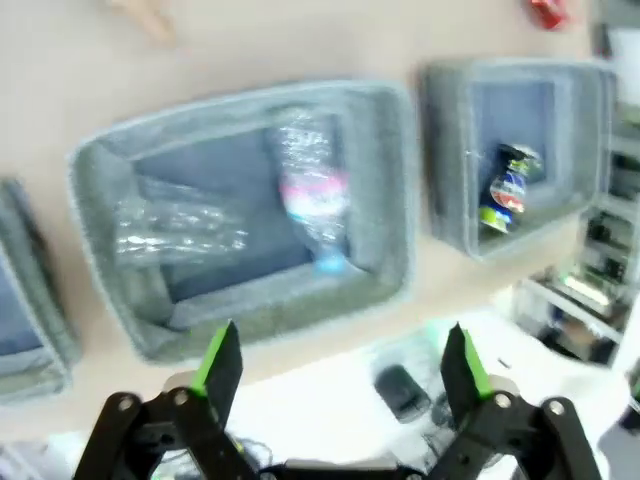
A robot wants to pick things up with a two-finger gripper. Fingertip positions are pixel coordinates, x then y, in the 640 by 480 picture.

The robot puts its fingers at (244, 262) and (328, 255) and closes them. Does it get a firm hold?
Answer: No

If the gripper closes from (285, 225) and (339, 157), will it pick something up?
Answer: Yes

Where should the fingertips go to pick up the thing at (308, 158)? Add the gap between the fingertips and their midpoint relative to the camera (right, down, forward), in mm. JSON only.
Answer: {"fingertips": [[267, 203], [349, 197]], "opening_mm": 83, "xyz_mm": [-14, -46, 353]}

